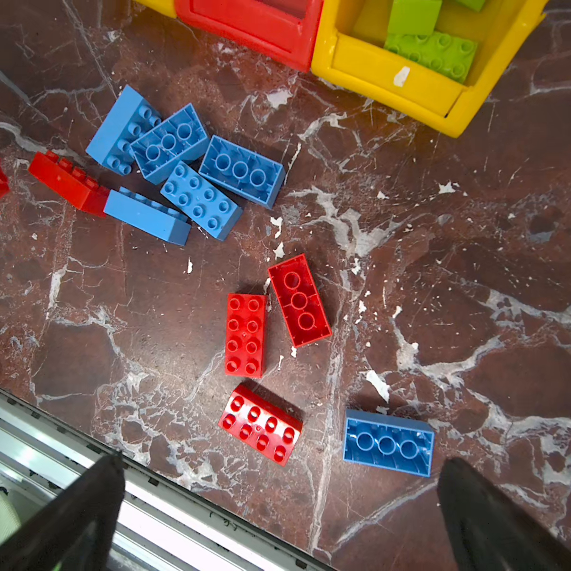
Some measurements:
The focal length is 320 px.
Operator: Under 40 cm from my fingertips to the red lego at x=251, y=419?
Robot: yes
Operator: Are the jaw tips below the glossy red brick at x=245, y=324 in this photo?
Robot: Yes.
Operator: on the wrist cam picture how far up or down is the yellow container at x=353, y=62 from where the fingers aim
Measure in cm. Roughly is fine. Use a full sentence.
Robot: In the end effector frame, the vertical misalignment between the approach axis and the yellow container at x=353, y=62 is 12 cm up.
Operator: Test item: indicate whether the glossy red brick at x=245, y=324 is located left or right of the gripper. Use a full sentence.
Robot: Relative to the end effector, the glossy red brick at x=245, y=324 falls on the left.
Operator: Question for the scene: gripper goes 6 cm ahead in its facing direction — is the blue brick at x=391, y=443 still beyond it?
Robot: yes
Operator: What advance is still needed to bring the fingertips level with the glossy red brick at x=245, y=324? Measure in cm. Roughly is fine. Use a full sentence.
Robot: Only counting the approach direction, the glossy red brick at x=245, y=324 is forward of the fingertip plane by 16 cm.
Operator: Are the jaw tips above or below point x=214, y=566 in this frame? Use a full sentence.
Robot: In the frame, the jaw tips are above point x=214, y=566.
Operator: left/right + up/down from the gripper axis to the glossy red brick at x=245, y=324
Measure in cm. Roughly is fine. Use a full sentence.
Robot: The sideways and vertical offset from the gripper's axis to the glossy red brick at x=245, y=324 is 2 cm left and 6 cm down.
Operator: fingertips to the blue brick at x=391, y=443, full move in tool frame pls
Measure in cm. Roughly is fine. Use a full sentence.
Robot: The TCP reaches the blue brick at x=391, y=443 after a tool-frame translation of 9 cm right, 12 cm down and 11 cm forward.
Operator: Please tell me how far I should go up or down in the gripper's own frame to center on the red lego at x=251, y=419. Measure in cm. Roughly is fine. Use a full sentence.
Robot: The TCP, moving up or down in the gripper's own frame to center on the red lego at x=251, y=419, needs to go 12 cm down.
